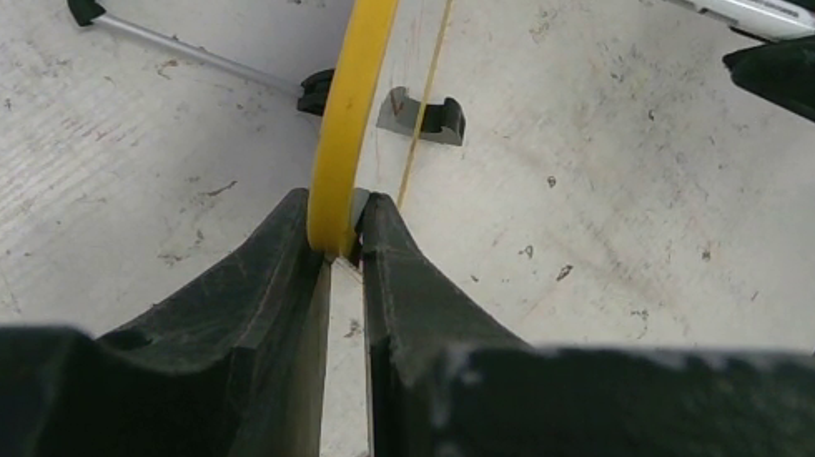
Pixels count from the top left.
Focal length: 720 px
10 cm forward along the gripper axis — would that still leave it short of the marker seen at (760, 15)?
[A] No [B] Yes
[A]
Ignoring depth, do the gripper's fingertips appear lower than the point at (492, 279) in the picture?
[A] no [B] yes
[A]
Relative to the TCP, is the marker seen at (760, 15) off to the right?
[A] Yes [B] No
[A]
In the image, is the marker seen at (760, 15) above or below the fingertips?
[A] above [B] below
[A]
